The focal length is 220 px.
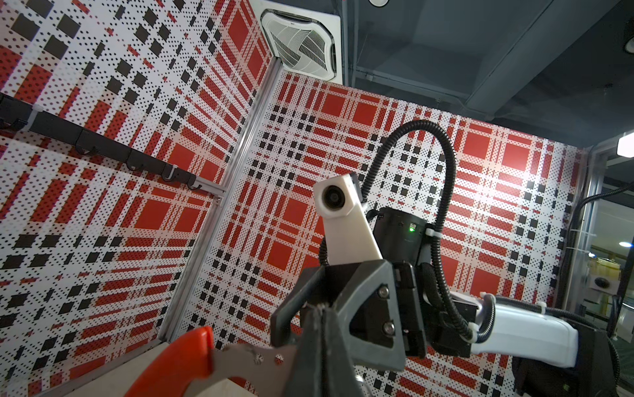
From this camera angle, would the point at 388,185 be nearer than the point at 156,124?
No

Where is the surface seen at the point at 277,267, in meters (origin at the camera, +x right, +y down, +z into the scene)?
(-0.142, 0.212, 0.716)

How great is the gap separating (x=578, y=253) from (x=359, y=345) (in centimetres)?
81.4

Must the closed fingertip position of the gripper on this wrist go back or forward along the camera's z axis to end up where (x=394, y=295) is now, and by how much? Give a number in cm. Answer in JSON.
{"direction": "forward", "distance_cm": 6.3}

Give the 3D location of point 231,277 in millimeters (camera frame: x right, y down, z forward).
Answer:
(-295, 247, 731)

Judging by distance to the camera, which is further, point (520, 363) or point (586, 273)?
point (586, 273)

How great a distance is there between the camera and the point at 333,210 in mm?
196

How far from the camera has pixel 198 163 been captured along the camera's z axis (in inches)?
25.02

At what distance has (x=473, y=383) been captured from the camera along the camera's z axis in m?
0.60

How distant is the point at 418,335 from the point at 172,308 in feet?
2.66

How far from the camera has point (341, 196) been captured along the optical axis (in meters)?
0.19

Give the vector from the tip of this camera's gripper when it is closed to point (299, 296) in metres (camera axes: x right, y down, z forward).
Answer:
(-0.013, 0.008, 0.046)

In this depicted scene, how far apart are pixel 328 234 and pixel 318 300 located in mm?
52

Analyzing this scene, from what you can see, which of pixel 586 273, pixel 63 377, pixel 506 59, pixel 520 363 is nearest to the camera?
pixel 520 363

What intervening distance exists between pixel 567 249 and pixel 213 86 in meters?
1.05

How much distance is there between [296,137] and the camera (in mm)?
782

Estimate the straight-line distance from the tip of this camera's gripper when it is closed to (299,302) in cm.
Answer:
4.7

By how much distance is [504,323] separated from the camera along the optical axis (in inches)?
10.90

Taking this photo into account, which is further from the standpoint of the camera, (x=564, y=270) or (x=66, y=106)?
(x=564, y=270)

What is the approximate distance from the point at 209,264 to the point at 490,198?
908 mm

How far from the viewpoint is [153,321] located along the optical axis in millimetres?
669

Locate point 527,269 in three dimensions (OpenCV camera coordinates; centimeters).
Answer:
(57.7, 19.1, 62.5)

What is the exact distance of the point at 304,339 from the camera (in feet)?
0.24

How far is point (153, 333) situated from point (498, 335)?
867 millimetres

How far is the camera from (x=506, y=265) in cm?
63.3

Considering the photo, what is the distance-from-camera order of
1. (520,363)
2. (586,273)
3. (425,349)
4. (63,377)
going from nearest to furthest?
(425,349) < (520,363) < (63,377) < (586,273)

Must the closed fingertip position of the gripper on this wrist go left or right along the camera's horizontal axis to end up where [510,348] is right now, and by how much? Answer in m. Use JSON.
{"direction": "right", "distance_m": 0.236}
